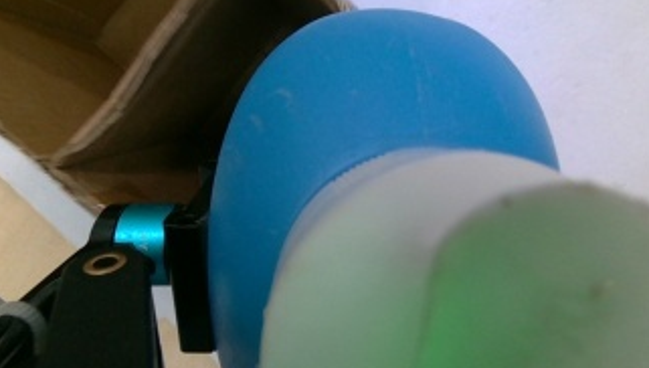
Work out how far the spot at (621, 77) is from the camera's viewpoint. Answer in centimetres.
28.4 centimetres.

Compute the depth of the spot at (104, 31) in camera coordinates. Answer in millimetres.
285 millimetres.

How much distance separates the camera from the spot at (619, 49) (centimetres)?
28.1 centimetres.

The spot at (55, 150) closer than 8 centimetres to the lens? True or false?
False.

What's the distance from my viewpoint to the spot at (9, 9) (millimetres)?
207 millimetres.

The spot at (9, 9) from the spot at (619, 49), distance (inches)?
13.8 inches.

